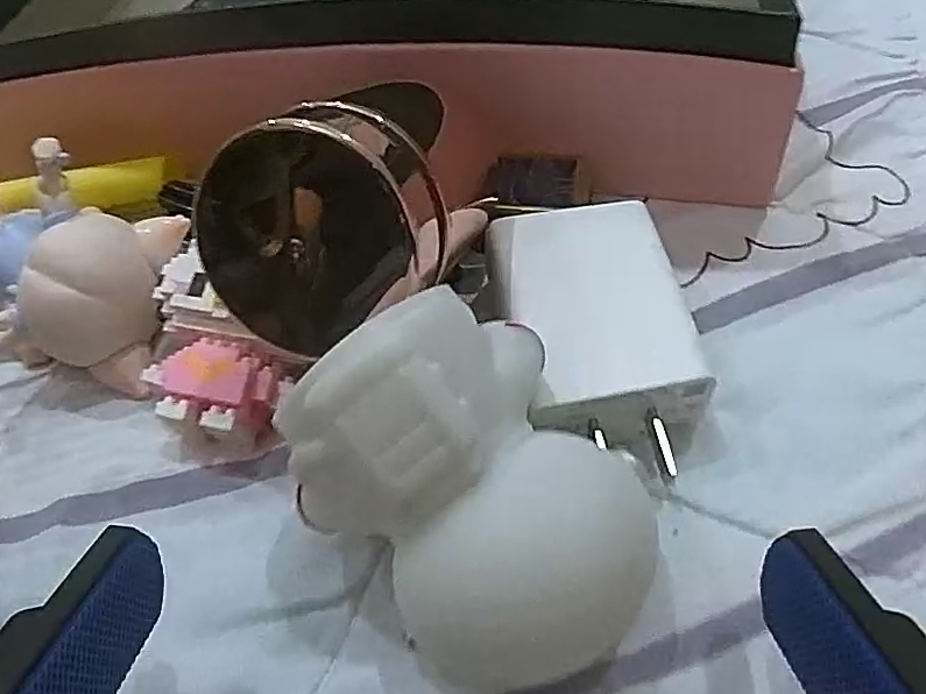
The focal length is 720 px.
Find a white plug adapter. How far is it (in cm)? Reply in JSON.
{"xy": [584, 277], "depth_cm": 15.1}
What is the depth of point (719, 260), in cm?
17.4
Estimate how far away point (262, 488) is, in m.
0.150
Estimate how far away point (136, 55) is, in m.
0.178
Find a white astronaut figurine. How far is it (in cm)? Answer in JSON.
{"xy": [525, 540], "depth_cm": 10.3}
